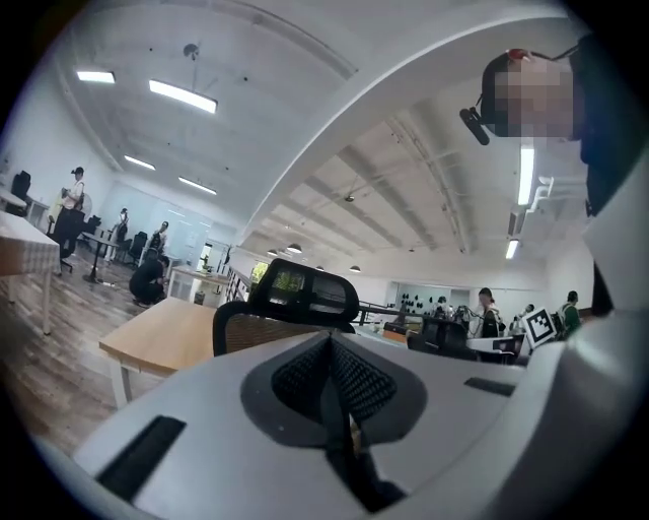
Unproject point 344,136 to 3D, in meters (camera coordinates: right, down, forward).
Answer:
(0.116, -0.884, 0.941)

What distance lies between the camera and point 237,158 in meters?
3.335

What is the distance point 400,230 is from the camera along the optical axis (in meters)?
5.321

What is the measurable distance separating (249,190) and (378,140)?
442.7cm

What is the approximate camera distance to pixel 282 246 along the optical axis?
783.2 centimetres

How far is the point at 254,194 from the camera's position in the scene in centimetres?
496.2

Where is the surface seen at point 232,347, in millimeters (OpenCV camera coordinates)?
(-292, 274, 386)

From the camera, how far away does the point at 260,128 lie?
239.3cm

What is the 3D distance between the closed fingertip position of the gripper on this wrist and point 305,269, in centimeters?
42.5

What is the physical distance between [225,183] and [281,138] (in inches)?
121.66

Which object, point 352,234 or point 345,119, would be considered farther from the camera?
point 352,234

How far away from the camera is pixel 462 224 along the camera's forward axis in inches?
128.69

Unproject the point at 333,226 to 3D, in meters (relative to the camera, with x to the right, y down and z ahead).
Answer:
(0.199, -1.295, 6.243)

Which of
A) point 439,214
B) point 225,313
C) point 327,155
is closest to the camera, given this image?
point 225,313

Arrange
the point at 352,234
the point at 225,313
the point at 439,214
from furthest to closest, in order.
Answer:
1. the point at 352,234
2. the point at 439,214
3. the point at 225,313

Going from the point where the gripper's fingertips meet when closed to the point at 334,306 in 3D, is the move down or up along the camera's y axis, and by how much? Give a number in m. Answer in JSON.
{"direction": "down", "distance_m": 0.114}

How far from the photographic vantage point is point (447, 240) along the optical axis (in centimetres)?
471.5

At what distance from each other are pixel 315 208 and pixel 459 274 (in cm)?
600.3

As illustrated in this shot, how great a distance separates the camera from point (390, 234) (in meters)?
5.921

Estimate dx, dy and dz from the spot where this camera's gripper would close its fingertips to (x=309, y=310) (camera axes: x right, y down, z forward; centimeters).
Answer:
(-7.0, 12.0, 38.4)

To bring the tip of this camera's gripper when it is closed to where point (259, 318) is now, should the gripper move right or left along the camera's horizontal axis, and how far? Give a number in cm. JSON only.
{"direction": "left", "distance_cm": 23.1}

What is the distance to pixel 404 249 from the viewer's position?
6547 millimetres

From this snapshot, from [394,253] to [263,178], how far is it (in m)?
6.140

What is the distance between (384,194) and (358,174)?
91.7 cm

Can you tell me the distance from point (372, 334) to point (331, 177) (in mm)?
3598

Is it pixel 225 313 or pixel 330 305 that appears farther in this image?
pixel 330 305

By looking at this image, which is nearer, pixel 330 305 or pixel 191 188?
pixel 330 305
